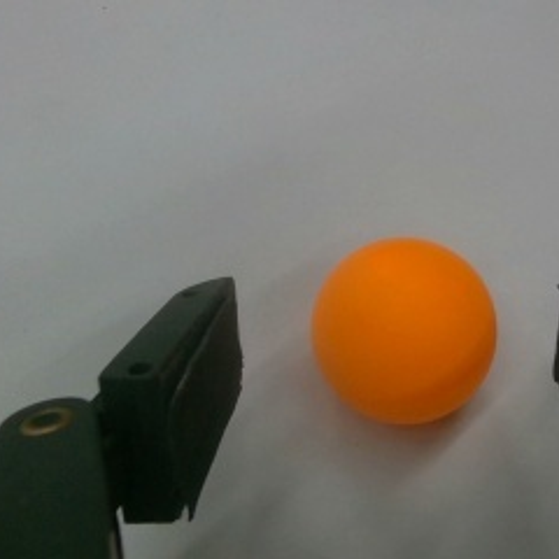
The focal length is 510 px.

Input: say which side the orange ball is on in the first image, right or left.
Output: Right
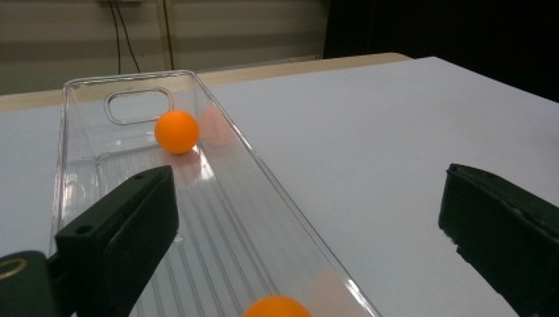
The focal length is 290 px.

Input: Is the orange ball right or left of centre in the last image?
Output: Left
